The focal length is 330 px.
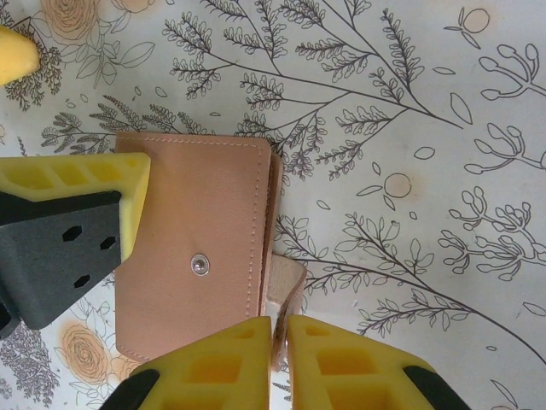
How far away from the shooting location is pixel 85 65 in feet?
0.53

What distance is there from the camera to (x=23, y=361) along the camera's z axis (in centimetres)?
22.6

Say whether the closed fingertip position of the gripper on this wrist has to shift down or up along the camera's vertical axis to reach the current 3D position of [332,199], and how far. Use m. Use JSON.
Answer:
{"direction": "up", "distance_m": 0.038}

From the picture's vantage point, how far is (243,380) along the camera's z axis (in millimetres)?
60

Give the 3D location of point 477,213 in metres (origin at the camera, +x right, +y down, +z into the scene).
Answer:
(0.067, 0.003, 0.109)

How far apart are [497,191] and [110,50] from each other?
169mm

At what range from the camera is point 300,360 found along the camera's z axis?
0.07 m

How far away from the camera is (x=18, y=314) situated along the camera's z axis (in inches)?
4.37

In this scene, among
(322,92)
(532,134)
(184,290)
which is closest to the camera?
(532,134)

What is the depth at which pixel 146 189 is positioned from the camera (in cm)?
13.5

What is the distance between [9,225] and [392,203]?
0.369 ft

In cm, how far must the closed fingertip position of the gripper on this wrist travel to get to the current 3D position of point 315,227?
4.8

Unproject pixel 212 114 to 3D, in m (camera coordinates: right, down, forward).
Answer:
(-0.026, -0.038, 0.139)

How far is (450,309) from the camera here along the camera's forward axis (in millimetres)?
117

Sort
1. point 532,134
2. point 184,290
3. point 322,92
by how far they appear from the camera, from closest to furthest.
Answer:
point 532,134
point 322,92
point 184,290

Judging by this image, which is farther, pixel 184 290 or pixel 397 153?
pixel 184 290

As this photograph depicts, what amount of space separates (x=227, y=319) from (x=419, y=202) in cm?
8.6

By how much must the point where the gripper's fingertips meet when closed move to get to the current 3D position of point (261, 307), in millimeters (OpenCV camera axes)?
(-7, 6, 42)

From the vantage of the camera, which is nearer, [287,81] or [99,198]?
[99,198]

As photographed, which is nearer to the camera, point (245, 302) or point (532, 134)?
point (532, 134)

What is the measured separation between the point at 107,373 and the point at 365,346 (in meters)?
0.18

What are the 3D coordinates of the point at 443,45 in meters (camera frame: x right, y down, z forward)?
(0.053, -0.050, 0.104)

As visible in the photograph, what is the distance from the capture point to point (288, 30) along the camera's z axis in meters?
0.12

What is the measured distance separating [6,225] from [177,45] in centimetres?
9.7

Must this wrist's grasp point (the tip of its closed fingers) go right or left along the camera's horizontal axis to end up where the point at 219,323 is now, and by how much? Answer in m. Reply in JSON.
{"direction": "left", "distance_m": 0.024}

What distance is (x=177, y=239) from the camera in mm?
140

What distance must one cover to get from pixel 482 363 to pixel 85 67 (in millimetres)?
210
